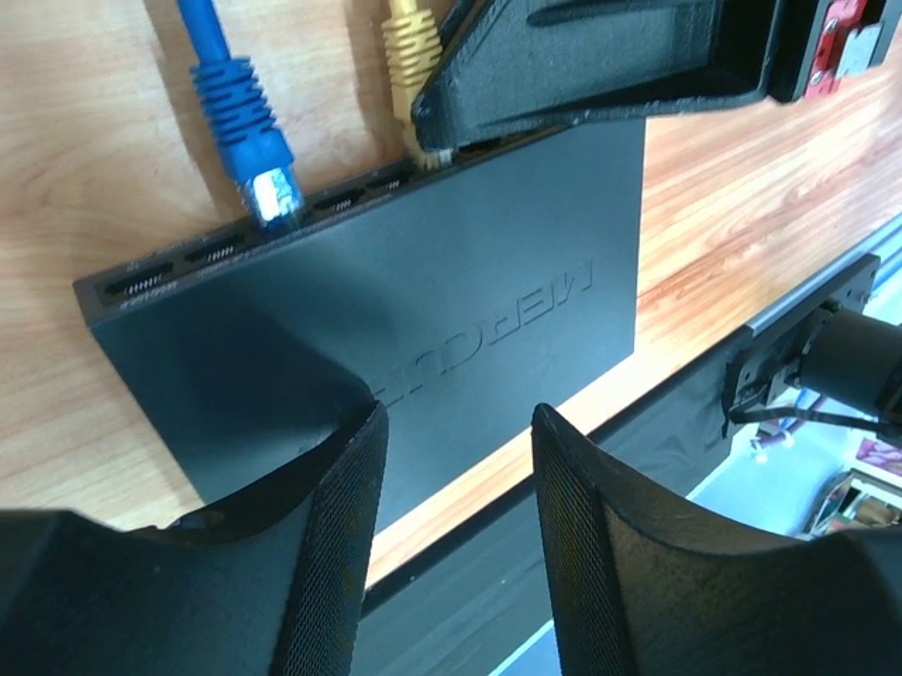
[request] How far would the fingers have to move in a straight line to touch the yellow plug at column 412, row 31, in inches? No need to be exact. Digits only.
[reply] 4
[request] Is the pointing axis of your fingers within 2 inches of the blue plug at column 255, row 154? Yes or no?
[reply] No
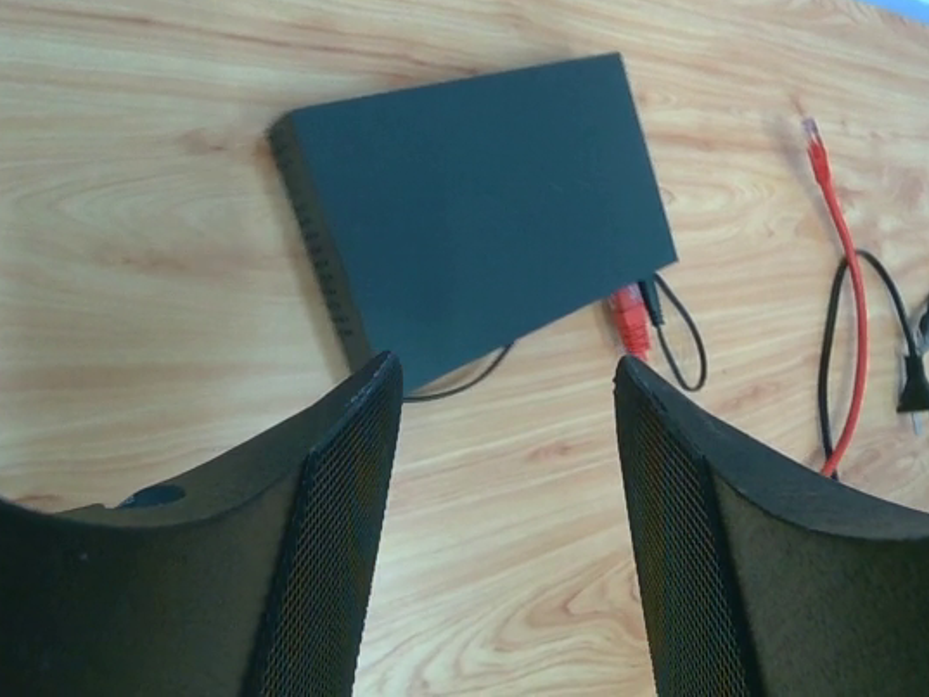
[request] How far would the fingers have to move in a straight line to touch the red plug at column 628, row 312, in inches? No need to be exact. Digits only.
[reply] 7
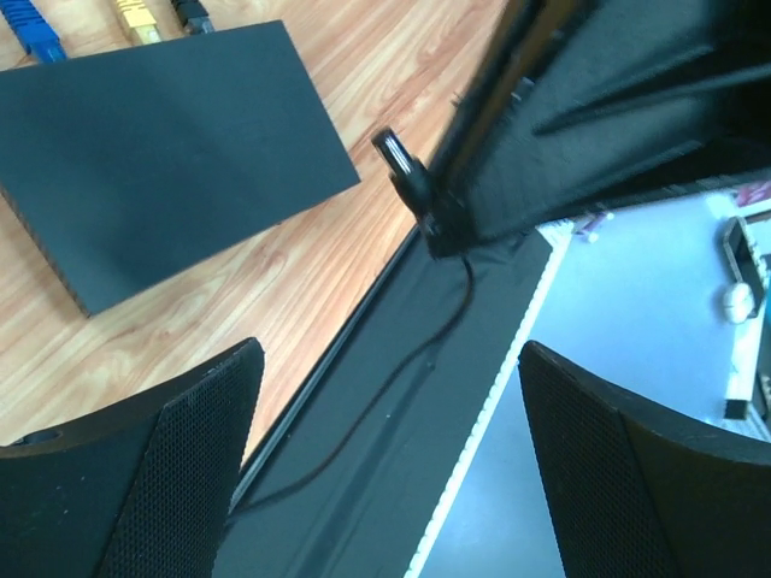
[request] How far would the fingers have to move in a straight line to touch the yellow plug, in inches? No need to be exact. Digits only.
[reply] 8
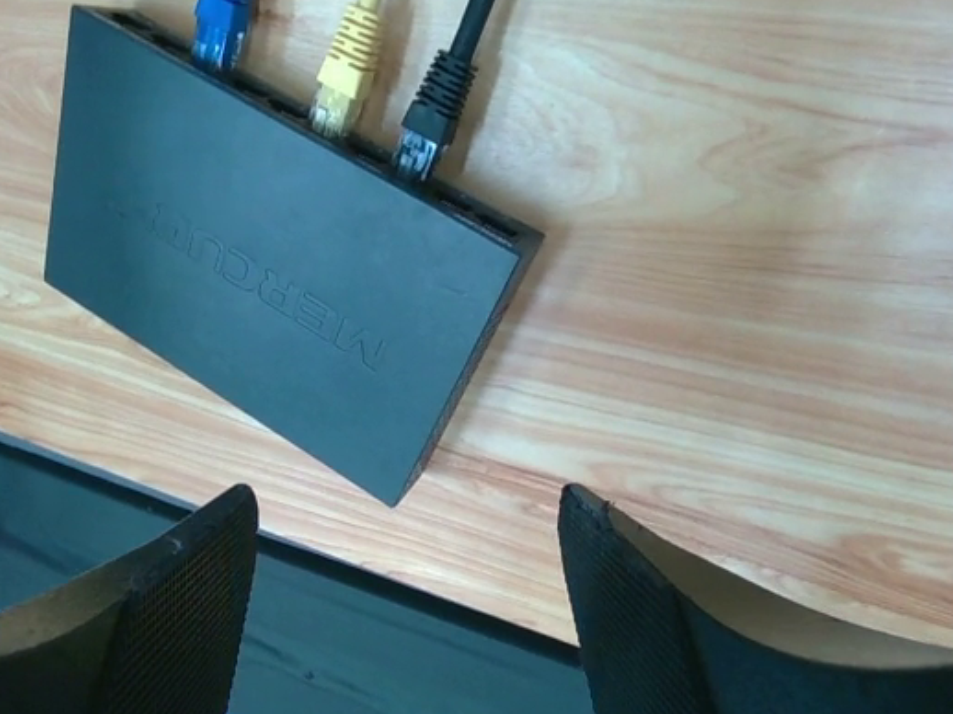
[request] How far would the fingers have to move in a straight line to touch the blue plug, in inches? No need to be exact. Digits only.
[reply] 6
